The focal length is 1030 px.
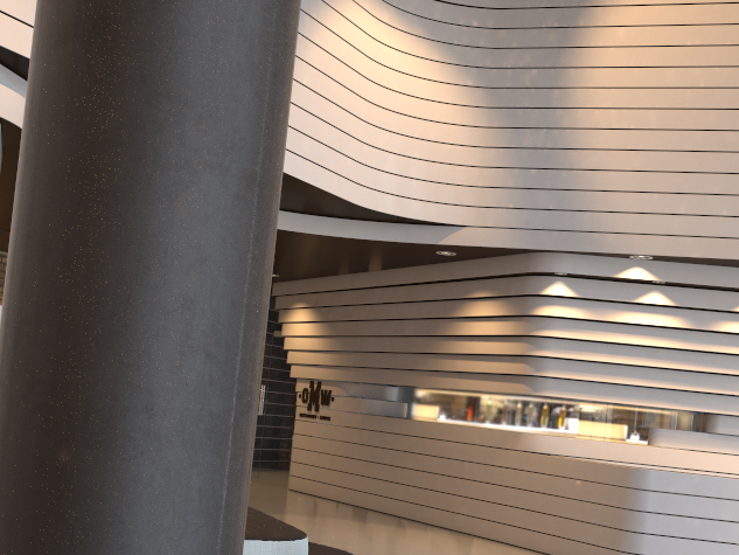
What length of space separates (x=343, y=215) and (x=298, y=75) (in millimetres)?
1777

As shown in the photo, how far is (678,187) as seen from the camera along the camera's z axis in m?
8.95

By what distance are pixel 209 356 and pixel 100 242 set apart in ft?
0.66

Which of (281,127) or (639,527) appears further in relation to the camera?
(639,527)

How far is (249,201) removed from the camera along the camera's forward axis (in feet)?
4.57

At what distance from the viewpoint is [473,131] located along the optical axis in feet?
31.1

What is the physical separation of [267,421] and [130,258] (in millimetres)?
12699

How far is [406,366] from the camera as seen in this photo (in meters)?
11.3

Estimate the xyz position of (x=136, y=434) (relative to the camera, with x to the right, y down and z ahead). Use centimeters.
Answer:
(-30, 20, 128)

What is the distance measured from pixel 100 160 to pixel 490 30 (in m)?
8.64

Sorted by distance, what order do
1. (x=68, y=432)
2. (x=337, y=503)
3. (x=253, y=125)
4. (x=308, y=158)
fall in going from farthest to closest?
(x=337, y=503), (x=308, y=158), (x=253, y=125), (x=68, y=432)

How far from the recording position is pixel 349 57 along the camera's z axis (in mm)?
8705

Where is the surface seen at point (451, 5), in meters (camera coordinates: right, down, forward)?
(0.72, -2.43, 9.58)

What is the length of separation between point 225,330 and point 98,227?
211 millimetres

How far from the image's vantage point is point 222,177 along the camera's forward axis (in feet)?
4.45

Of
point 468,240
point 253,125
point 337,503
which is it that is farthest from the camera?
point 337,503

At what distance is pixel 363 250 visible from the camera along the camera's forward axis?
10.3 m

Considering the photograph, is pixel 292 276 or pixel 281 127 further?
pixel 292 276

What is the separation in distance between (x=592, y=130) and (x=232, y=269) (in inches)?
324

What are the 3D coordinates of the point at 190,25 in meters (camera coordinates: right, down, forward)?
(-0.23, -0.32, 1.35)

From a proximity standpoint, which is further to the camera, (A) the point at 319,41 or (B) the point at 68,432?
(A) the point at 319,41

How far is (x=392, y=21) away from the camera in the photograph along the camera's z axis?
9252mm

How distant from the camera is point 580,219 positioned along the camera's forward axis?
9127mm
